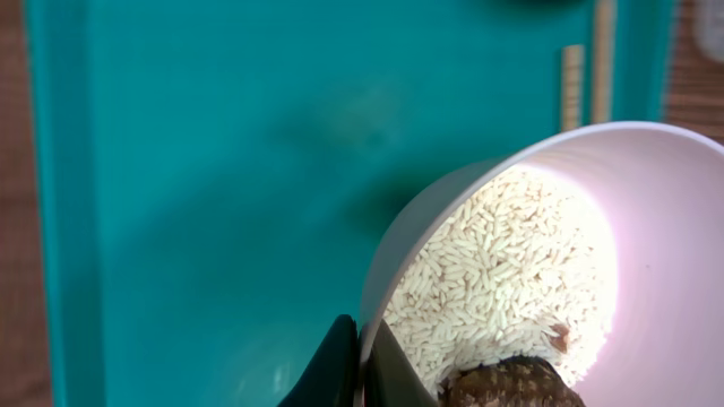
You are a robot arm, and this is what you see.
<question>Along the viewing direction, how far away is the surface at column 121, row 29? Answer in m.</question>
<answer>0.17 m</answer>
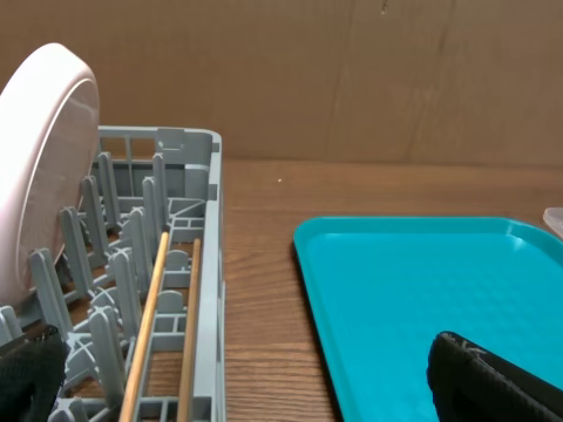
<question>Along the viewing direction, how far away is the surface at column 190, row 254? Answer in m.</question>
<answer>0.38 m</answer>
